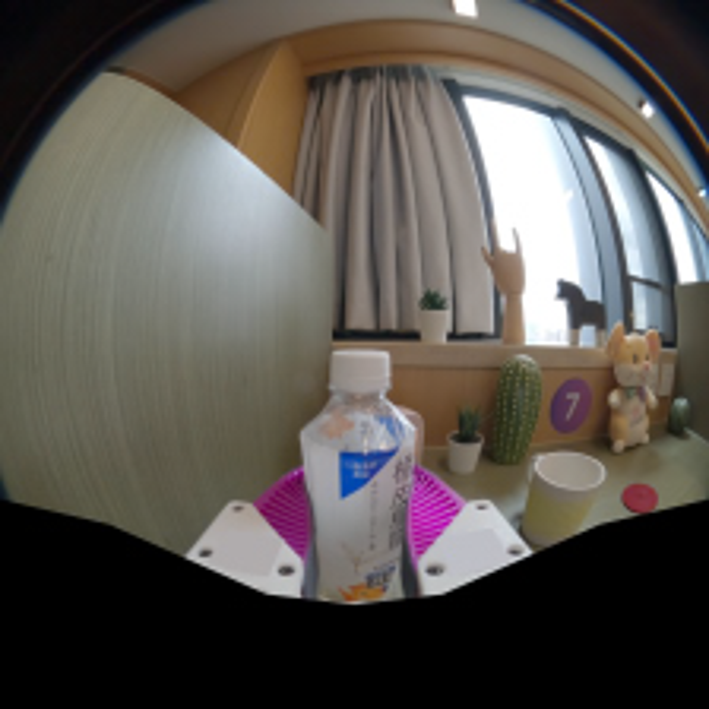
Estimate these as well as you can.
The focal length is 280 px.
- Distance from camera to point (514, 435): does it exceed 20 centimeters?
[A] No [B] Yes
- [B] Yes
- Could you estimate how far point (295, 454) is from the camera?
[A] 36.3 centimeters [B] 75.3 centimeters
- [A] 36.3 centimeters
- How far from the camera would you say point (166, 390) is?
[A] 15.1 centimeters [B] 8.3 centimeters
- [A] 15.1 centimeters
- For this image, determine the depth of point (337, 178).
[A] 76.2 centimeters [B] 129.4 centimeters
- [A] 76.2 centimeters
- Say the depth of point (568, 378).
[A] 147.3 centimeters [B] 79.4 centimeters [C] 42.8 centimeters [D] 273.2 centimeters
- [C] 42.8 centimeters
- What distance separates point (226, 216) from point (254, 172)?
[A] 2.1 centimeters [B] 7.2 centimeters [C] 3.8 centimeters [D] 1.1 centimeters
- [B] 7.2 centimeters
